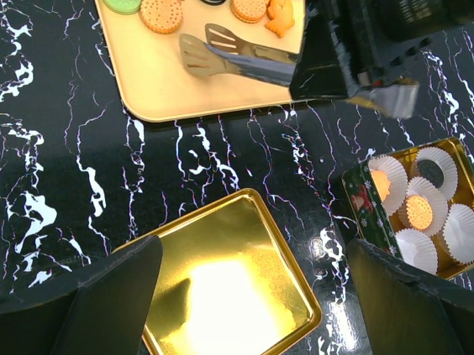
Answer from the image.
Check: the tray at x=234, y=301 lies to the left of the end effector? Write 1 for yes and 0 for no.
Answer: 1
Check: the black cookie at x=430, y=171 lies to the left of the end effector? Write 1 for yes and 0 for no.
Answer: 0
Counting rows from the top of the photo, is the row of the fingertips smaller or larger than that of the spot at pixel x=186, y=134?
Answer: larger
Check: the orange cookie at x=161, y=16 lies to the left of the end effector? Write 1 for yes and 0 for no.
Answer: 1
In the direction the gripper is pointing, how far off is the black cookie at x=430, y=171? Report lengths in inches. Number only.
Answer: 9.9
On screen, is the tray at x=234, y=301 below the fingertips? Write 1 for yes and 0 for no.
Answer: 1
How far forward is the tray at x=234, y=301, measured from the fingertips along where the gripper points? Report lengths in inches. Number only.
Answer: 2.6
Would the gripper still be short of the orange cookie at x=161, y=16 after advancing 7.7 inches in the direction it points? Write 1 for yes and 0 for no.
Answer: 1
